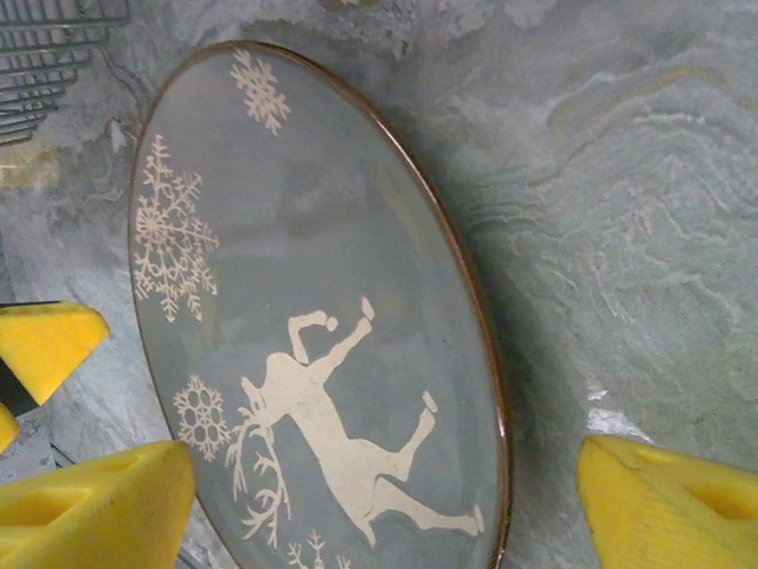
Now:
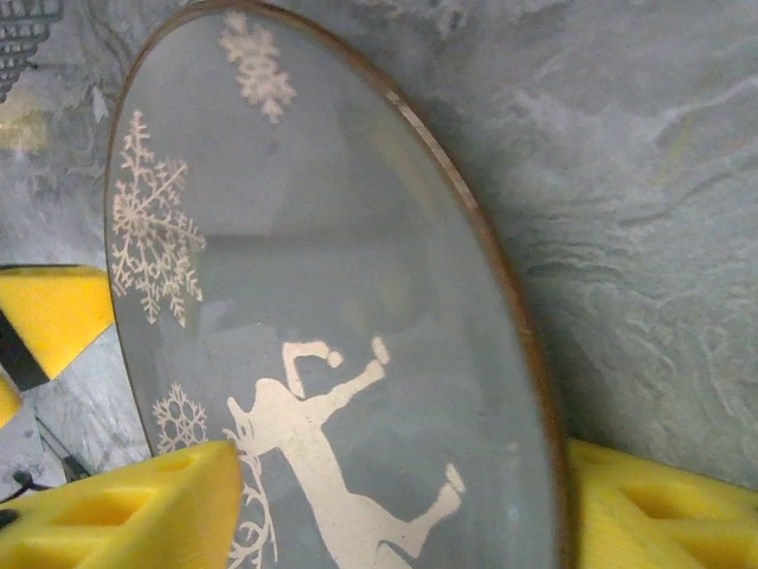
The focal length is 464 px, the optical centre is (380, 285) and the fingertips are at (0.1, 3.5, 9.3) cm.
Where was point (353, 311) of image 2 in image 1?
[343, 279]
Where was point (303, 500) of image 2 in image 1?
[311, 456]
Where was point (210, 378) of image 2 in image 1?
[226, 363]
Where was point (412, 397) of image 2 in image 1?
[394, 343]
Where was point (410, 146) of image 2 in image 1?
[378, 142]
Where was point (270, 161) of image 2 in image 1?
[271, 166]
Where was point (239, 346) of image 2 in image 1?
[251, 329]
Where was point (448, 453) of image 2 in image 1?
[423, 382]
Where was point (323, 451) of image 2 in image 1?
[326, 407]
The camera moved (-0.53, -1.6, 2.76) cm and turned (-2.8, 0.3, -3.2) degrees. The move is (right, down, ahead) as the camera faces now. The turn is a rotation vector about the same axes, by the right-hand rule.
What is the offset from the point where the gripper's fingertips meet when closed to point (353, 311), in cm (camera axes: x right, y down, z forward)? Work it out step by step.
In image 1: (343, 279)
Lens distortion: small
Corrected for the turn = (343, 279) rotated by (2.8, -0.3, 3.2) degrees = (342, 254)
Shift in y = 254 - 311 = -57 px
Pixels from centre = 254 - 285 = -31 px
Depth = (focal length · move down - pixels from centre · move ahead) / shift = (464 · (-1.6) - (-31) · 2.76) / (-57) = (-742.4 - (-85.56)) / (-57) = -656.84 / (-57) = 11.5 cm
Right of the camera = (x - centre x) · depth / focal length = (353 - 380) · 11.5 / 464 = -0.7 cm
Down from the camera = (y - centre y) · depth / focal length = (311 - 285) · 11.5 / 464 = 0.6 cm
Offset = (right, down, depth) - fingertips = (-0.7, 0.6, 11.5) - (0.1, 3.5, 9.3) = (-0.8, -2.9, 2.2) cm
If I closed now, would that point be between the fingertips? no
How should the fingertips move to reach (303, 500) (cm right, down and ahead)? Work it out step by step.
In image 1: (311, 456)
Lens distortion: small
Corrected for the turn = (311, 456) rotated by (2.8, -0.3, 3.2) degrees = (301, 427)
Shift in y = 427 - 500 = -73 px
Pixels from centre = 427 - 285 = 142 px
Depth = (focal length · move down - pixels from centre · move ahead) / shift = (464 · (-1.6) - 142 · 2.76) / (-73) = (-742.4 - 391.92) / (-73) = -1134.32 / (-73) = 15.5 cm
Right of the camera = (x - centre x) · depth / focal length = (303 - 380) · 15.5 / 464 = -2.6 cm
Down from the camera = (y - centre y) · depth / focal length = (500 - 285) · 15.5 / 464 = 7.2 cm
Offset = (right, down, depth) - fingertips = (-2.6, 7.2, 15.5) - (0.1, 3.5, 9.3) = (-2.7, 3.7, 6.2) cm
If I closed now, would that point be between the fingertips? no
